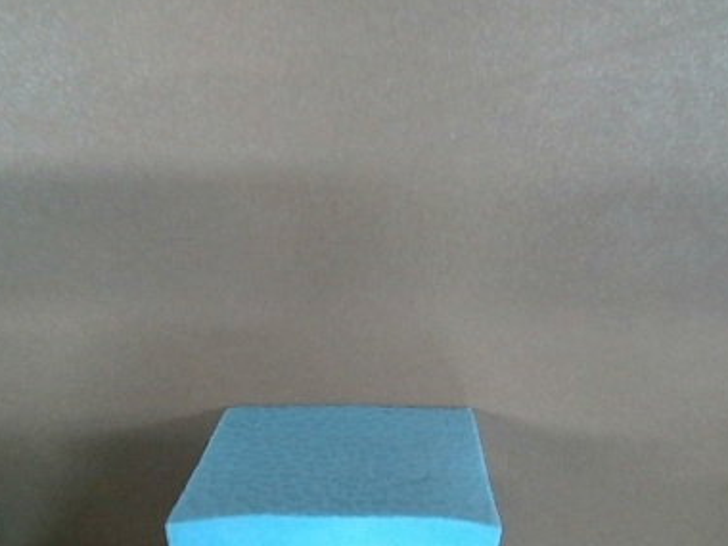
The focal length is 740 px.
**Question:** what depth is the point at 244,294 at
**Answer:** 0.176 m

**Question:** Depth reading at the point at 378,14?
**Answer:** 0.165 m

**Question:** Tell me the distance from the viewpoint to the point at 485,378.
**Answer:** 0.177 m

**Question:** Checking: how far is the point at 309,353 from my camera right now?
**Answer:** 0.178 m

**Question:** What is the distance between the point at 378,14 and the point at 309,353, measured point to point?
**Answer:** 0.079 m

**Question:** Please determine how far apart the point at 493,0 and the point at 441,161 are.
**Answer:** 0.037 m

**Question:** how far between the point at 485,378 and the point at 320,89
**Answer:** 0.078 m

